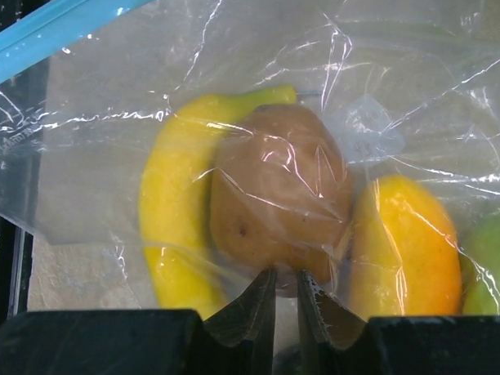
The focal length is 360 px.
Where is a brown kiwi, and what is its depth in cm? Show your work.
Position in the image: (281, 189)
Edges: (212, 178), (351, 201)
Apparent span = sqrt((351 - 212)**2 + (201 - 178)**2) = 141 px
Physical span ~ 6.2 cm
Distance = focal length * physical span / apparent span = 360 * 6.2 / 141 = 15.8 cm
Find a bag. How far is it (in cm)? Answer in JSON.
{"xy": [459, 202], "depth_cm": 19.0}
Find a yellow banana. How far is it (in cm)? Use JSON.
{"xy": [176, 180], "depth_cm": 16.3}
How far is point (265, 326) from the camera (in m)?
0.08
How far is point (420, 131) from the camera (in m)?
0.20
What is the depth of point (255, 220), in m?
0.15
